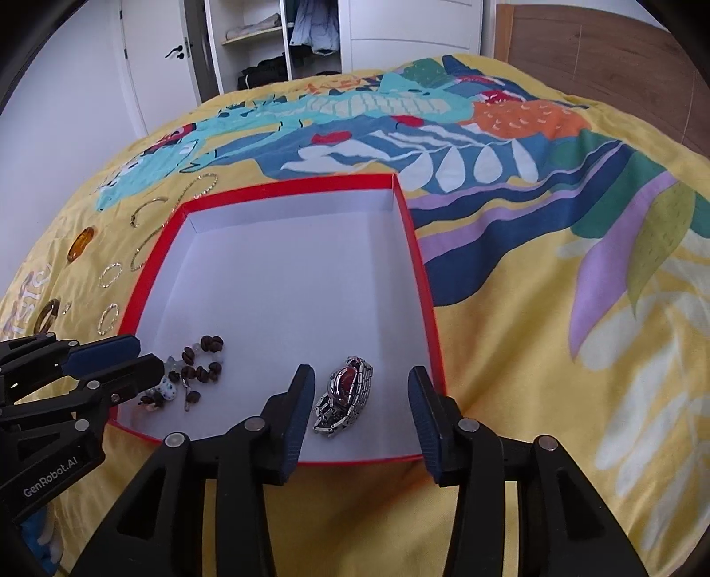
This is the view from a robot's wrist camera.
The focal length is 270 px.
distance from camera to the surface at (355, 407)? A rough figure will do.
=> 14 cm
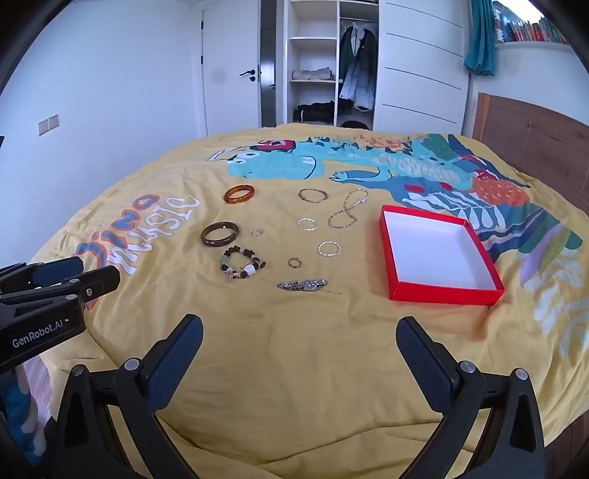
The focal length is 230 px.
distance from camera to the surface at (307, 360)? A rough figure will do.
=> 23 cm
